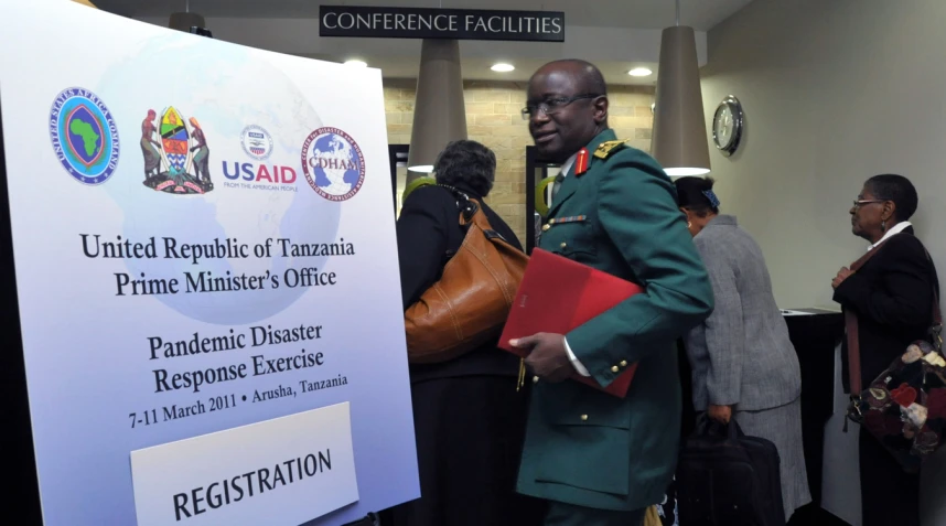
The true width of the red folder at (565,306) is 22 cm.
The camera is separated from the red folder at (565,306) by 185 cm.
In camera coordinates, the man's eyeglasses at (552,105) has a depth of 197 cm.
